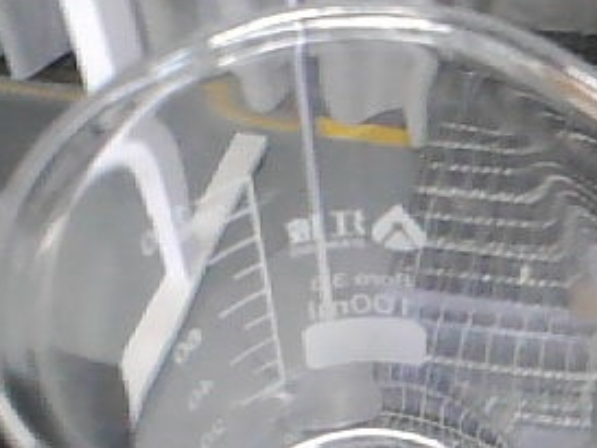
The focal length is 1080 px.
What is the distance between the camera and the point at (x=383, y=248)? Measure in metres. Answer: 0.139
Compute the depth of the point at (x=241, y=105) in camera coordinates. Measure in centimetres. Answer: 11.9
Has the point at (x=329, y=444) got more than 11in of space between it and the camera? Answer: Nope.
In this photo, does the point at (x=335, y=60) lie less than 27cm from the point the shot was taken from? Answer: Yep.
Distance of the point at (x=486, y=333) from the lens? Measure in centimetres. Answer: 14.6
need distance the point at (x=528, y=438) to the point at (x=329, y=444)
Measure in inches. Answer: 1.2
